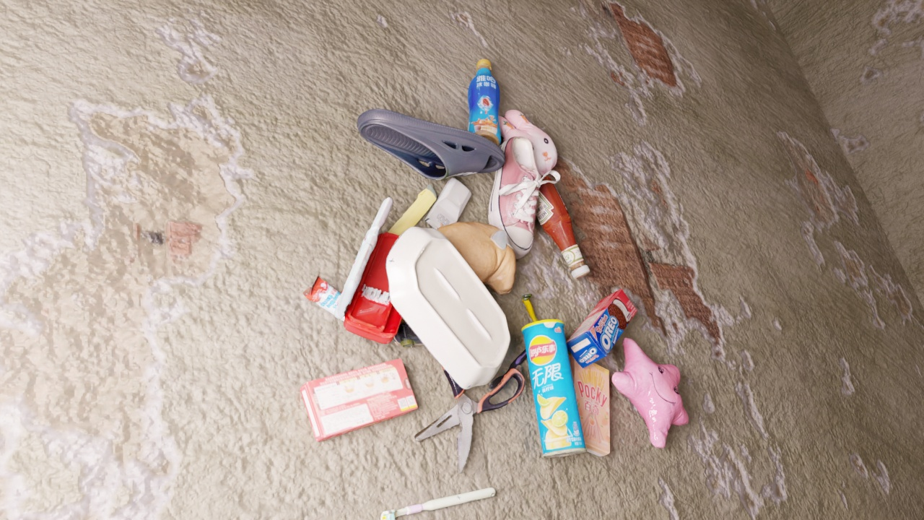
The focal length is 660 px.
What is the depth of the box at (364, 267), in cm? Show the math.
Edges: (392, 202), (343, 326)
Real size ≈ 18.8 cm
Size in pixels = √((392 - 343)² + (326 - 202)²) = 133 px
Distance = focal length · real size / size in pixels = 660 · 18.8 / 133 = 93.3 cm
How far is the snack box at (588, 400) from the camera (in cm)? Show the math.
Edges: (589, 365), (601, 456)
Real size ≈ 15.7 cm
Size in pixels = √((601 - 589)² + (456 - 365)²) = 92 px
Distance = focal length · real size / size in pixels = 660 · 15.7 / 92 = 112.6 cm
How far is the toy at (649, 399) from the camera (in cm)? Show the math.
Edges: (625, 337), (681, 425)
Real size ≈ 19.1 cm
Size in pixels = √((681 - 625)² + (425 - 337)²) = 104 px
Distance = focal length · real size / size in pixels = 660 · 19.1 / 104 = 121.2 cm
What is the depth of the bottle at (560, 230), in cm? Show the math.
Edges: (540, 187), (585, 276)
Real size ≈ 19.1 cm
Size in pixels = √((585 - 540)² + (276 - 187)²) = 100 px
Distance = focal length · real size / size in pixels = 660 · 19.1 / 100 = 126.1 cm
